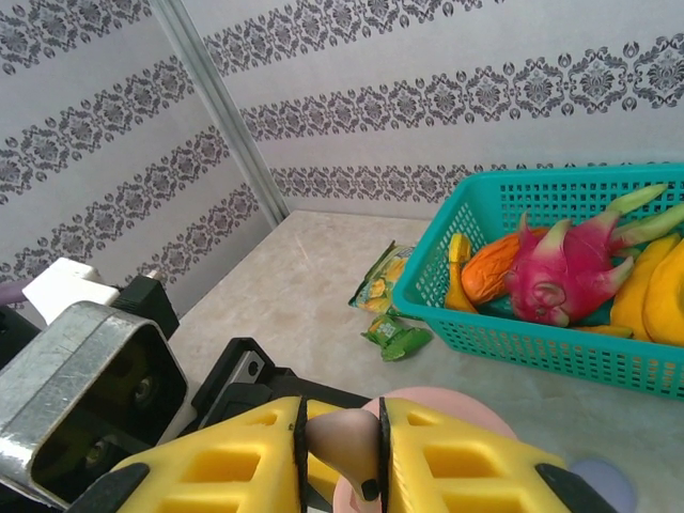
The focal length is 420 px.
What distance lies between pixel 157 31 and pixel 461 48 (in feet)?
1.733

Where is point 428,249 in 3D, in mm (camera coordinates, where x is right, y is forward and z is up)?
(100, 491, 13)

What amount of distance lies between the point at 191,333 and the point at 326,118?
1.415 ft

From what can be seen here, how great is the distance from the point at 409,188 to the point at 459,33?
0.847ft

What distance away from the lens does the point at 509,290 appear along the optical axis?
45.2cm

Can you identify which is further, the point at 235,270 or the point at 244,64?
the point at 235,270

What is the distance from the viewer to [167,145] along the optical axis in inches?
29.96

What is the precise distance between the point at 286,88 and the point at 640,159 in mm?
526

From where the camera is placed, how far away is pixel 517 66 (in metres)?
0.482

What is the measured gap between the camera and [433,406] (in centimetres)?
10.7

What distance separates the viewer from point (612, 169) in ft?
1.572

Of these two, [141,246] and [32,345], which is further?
[141,246]

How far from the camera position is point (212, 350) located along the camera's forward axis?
660 mm

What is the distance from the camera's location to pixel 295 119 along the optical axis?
74.9 centimetres

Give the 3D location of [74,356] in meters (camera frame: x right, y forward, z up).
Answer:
(-0.061, 0.095, -0.022)

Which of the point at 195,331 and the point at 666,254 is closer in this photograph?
the point at 666,254

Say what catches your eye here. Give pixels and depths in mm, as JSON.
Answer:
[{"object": "pale pink earbud", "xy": [342, 446], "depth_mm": 84}]

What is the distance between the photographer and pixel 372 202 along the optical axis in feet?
2.556
